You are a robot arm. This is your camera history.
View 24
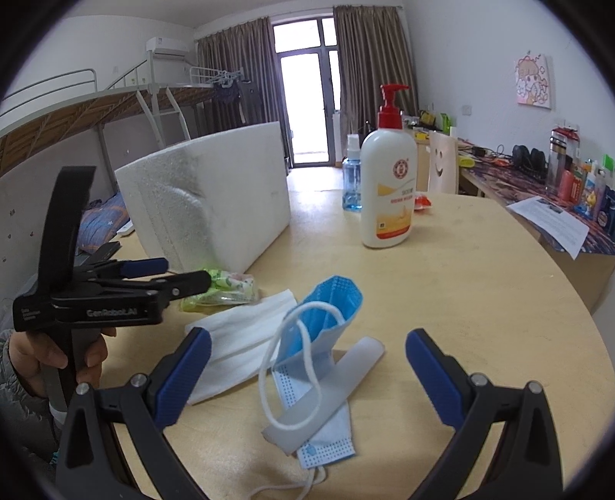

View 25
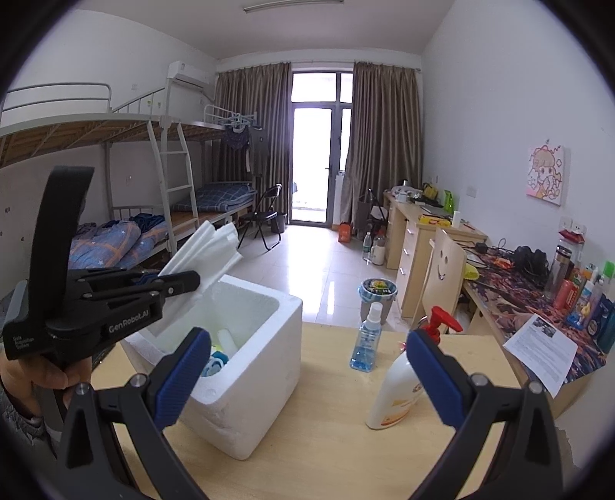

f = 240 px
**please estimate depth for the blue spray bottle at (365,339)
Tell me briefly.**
Around 13.6 in.

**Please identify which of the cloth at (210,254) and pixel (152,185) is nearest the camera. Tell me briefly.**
That would be the cloth at (210,254).

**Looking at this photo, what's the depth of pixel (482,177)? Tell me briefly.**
53.1 in or so.

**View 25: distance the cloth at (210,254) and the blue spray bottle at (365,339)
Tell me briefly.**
It's about 10.3 in.

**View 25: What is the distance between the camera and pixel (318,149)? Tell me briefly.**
Approximately 131.9 in.

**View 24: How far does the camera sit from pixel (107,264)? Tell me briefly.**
Estimated at 6.4 in.

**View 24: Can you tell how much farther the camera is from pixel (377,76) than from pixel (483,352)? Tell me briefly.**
Pixel (377,76) is farther by 89.3 in.

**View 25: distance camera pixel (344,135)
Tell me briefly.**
The depth is 124.8 in.

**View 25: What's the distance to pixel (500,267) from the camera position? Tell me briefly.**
Its depth is about 30.4 in.

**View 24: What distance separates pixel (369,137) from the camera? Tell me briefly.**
Close to 8.8 in.

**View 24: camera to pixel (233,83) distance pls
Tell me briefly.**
82.9 in from the camera.

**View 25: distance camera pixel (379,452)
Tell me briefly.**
That's 8.8 in.

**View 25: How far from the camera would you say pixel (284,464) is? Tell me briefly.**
Roughly 8.3 in.

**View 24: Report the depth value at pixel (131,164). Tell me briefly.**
Somewhere near 7.6 in.

